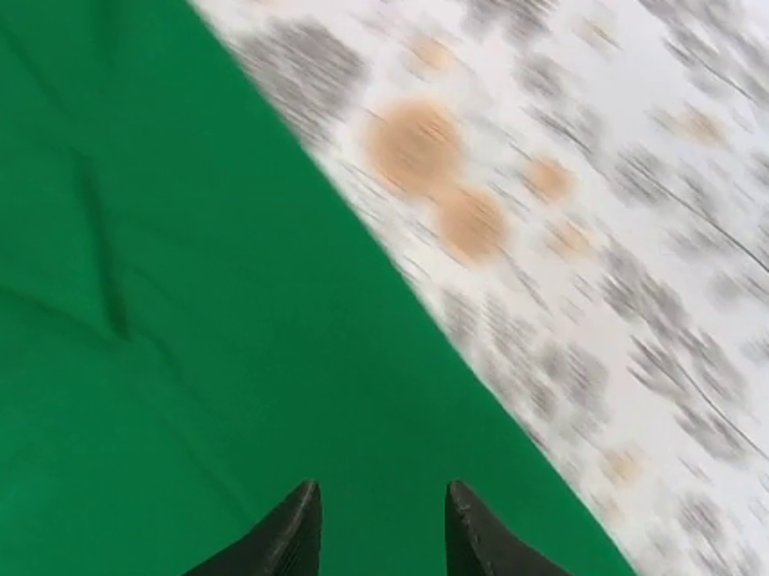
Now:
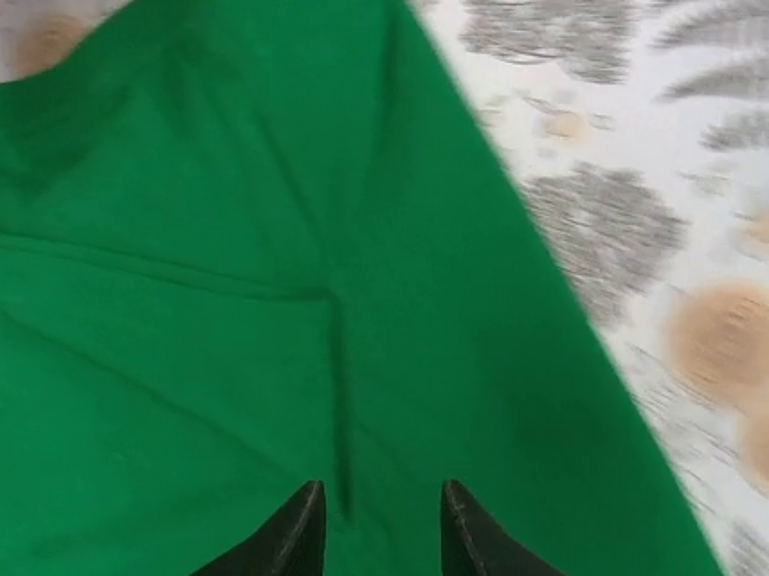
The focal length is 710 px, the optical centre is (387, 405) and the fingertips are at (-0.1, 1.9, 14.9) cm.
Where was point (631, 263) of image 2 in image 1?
[329, 97]
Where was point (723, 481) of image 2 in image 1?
[430, 259]
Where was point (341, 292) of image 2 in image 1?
[88, 149]
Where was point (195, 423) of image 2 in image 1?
out of view
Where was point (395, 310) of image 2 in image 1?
[139, 158]
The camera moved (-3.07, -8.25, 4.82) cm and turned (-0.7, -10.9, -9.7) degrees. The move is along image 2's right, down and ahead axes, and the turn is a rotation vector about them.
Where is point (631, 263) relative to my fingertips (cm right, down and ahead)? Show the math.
Same point in image 1: (329, 97)
Lens distortion: small
Without the rotation = (329, 97) rotated by (0.7, 10.9, 9.7) degrees = (518, 90)
Disparity in y = 90 − 263 = -173 px
Pixels from centre = 90 − 405 = -315 px
Depth = (focal length × move down − pixels from centre × move ahead) ÷ disparity = (710 × (-8.25) − (-315) × 4.82) ÷ (-173) = (-5857.5 − (-1518.3)) ÷ (-173) = -4339.2 ÷ (-173) = 25.1 cm
Right of the camera = (x − centre x) × depth ÷ focal length = (631 − 387) × 25.1 ÷ 710 = 8.6 cm
Down from the camera = (y − centre y) × depth ÷ focal length = (263 − 405) × 25.1 ÷ 710 = -5.0 cm
Offset = (right, down, depth) − fingertips = (8.6, -5.0, 25.1) − (-0.1, 1.9, 14.9) = (8.7, -6.9, 10.2) cm
Between the fingers? no
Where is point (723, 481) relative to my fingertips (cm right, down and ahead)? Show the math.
Same point in image 1: (430, 259)
Lens distortion: small
Without the rotation = (430, 259) rotated by (0.7, 10.9, 9.7) degrees = (595, 266)
Disparity in y = 266 − 481 = -215 px
Pixels from centre = 266 − 405 = -139 px
Depth = (focal length × move down − pixels from centre × move ahead) ÷ disparity = (710 × (-8.25) − (-139) × 4.82) ÷ (-215) = (-5857.5 − (-669.98)) ÷ (-215) = -5187.52 ÷ (-215) = 24.1 cm
Right of the camera = (x − centre x) × depth ÷ focal length = (723 − 387) × 24.1 ÷ 710 = 11.4 cm
Down from the camera = (y − centre y) × depth ÷ focal length = (481 − 405) × 24.1 ÷ 710 = 2.6 cm
Offset = (right, down, depth) − fingertips = (11.4, 2.6, 24.1) − (-0.1, 1.9, 14.9) = (11.5, 0.7, 9.2) cm
Between the fingers? no
